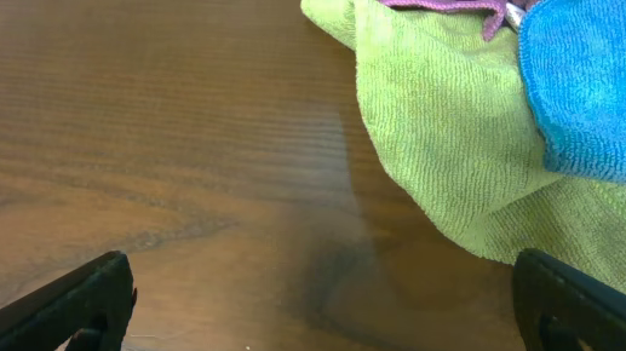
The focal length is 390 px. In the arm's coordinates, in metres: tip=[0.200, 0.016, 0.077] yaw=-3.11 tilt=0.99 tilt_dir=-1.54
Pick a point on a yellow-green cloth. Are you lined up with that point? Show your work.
Yellow-green cloth: at (447, 118)
Going straight down, the gripper lands at: (316, 325)
Offset right in the picture ≈ 0.054 m
Offset up in the picture ≈ 0.073 m
Picture right, in the arm's axes = (cos(yaw), sin(yaw)) = (cos(-3.11), sin(-3.11)) = (-1.000, -0.032)
Picture up, in the arm's axes = (-sin(yaw), cos(yaw)) = (0.032, -1.000)
Move = offset right * picture right + offset up * picture up = 0.054 * (-1.000, -0.032) + 0.073 * (0.032, -1.000) = (-0.052, -0.075) m
Goal = tip + move = (0.200, 0.016) + (-0.052, -0.075) = (0.148, -0.059) m
Length of the move = sqrt((-0.052)^2 + (-0.075)^2) = 0.091 m
Lined up (within 0.02 m)? 0.091 >= 0.02, so no
